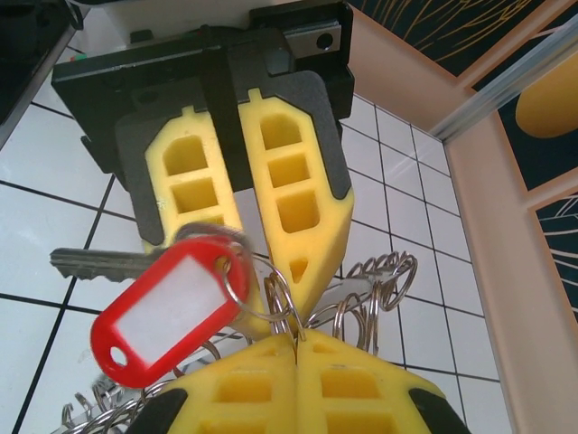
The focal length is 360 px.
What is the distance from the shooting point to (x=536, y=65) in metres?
0.68

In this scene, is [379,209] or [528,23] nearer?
[379,209]

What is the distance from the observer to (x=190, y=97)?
4.09 inches

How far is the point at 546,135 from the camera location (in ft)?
2.12

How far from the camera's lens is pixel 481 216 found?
71.2 cm

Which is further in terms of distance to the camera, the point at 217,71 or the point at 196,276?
the point at 217,71

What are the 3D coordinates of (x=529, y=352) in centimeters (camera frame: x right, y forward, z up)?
(38.3, 56.1, -20.8)

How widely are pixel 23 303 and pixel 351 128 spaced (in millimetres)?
543

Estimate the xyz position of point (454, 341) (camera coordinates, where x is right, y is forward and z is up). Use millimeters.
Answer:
(251, 535, -182)

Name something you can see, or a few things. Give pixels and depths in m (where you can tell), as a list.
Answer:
- silvery key (91, 264): 0.094 m
- red plastic tag (167, 312): 0.078 m
- small split ring (272, 303)

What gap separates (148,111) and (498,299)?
69.1cm

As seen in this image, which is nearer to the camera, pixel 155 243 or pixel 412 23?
pixel 155 243

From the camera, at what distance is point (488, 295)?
2.086ft

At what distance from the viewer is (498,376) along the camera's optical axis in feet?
1.80

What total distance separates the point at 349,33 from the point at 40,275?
32.0cm

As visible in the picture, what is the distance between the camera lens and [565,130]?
619mm

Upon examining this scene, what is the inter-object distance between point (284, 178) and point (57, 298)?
29.6cm

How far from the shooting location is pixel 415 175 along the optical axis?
68.9cm
